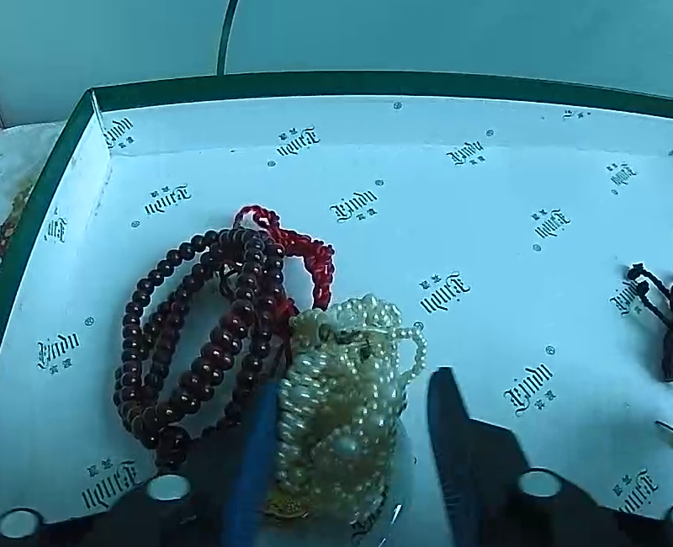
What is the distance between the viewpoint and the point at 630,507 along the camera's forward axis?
0.121 meters

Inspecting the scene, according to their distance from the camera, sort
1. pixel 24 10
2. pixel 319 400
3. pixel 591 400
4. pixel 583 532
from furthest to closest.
pixel 24 10
pixel 591 400
pixel 319 400
pixel 583 532

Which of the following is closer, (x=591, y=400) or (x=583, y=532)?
(x=583, y=532)

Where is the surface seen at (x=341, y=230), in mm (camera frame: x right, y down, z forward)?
(2, -15, 183)

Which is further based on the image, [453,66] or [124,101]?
[453,66]

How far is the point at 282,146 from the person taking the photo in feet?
0.684

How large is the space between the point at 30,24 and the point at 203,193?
156mm

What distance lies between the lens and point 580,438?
136 mm

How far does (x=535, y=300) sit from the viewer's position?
0.166m

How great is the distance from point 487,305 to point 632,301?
0.191ft

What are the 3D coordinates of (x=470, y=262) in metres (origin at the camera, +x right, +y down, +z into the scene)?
(0.047, -0.004, 0.176)

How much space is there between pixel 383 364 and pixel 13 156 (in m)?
0.206

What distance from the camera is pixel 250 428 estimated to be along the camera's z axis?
9.5 cm

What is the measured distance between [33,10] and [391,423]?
0.263 metres

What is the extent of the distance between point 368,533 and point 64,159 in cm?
15.5

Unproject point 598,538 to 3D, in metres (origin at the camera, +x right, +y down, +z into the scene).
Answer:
(0.038, 0.039, 0.062)

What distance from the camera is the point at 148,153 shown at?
20.3 cm

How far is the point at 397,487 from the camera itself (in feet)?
0.418

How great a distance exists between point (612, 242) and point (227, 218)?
150 mm

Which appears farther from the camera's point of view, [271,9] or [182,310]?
[271,9]

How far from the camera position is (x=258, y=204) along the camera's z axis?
18.9 centimetres

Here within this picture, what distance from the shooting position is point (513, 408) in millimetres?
143

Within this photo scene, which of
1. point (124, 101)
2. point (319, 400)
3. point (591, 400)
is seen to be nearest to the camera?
point (319, 400)
